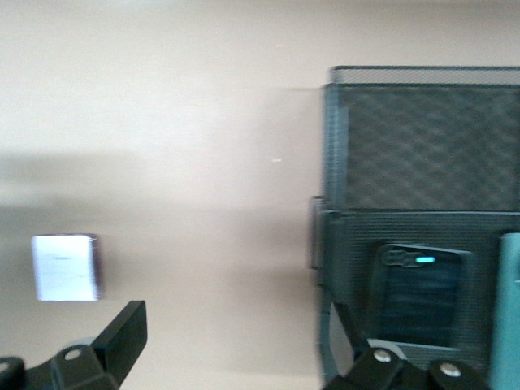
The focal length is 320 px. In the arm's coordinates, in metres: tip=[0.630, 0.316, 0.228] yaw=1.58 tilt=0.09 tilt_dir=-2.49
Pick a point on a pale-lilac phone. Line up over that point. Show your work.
Pale-lilac phone: pixel (66, 266)
Where the gripper would land: (262, 235)
Error right in the image ~ -0.249 m
Error up in the image ~ -0.036 m
Image right, in the arm's axes = (cos(yaw), sin(yaw)) = (cos(1.58), sin(1.58)) = (-0.009, 1.000)
Image up, in the arm's axes = (-sin(yaw), cos(yaw)) = (-1.000, -0.009)
Move = error right * image right + error up * image up = -0.249 * (-0.009, 1.000) + (-0.036) * (-1.000, -0.009) = (0.038, -0.249) m
Goal = tip + move = (0.630, 0.316) + (0.038, -0.249) = (0.668, 0.067) m
Distance to move = sqrt(0.038**2 + (-0.249)**2) = 0.252 m
Lined up before the move (within 0.02 m)? 0.252 >= 0.02, so no
